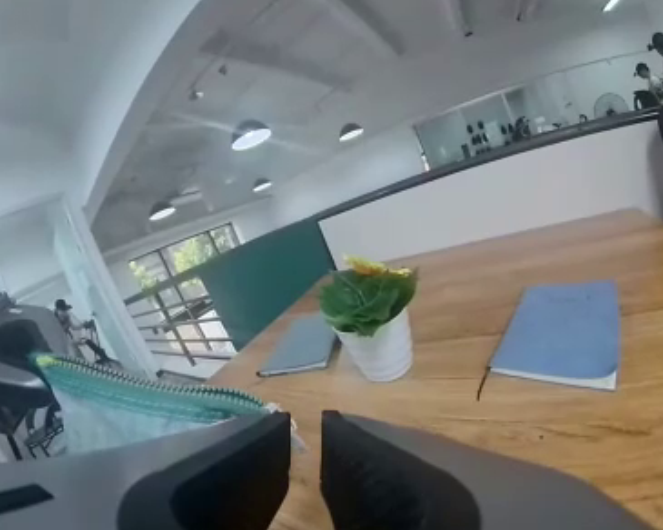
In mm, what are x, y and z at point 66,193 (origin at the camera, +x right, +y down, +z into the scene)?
(-2713, -779, 2080)

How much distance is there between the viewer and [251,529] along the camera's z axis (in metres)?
0.068

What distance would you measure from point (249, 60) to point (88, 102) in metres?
2.153

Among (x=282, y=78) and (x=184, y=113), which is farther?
(x=282, y=78)

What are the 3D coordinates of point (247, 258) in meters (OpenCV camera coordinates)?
(-0.360, -0.029, 1.152)

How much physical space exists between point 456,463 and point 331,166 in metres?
5.928

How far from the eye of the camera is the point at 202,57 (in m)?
2.501

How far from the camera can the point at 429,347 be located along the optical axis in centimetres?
40.6

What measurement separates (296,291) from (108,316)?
2684mm

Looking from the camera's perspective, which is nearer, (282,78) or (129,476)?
(129,476)

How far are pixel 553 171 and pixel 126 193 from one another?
5.213 meters

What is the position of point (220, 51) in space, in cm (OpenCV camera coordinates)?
(-123.5, -250.4, 260.1)

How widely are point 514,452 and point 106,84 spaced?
261.7cm

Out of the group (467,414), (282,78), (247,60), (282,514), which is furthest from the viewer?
(282,78)

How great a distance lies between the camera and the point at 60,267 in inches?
95.26

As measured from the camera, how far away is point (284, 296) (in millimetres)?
1135

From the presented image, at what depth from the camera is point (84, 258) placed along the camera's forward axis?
222.0 cm

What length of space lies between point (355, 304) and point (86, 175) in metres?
3.023

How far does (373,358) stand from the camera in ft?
1.139

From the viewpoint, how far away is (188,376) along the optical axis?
231.0 cm

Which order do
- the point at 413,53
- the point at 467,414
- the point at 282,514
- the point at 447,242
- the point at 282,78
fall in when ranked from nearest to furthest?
the point at 282,514, the point at 467,414, the point at 447,242, the point at 282,78, the point at 413,53

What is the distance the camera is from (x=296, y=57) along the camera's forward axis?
341.4cm
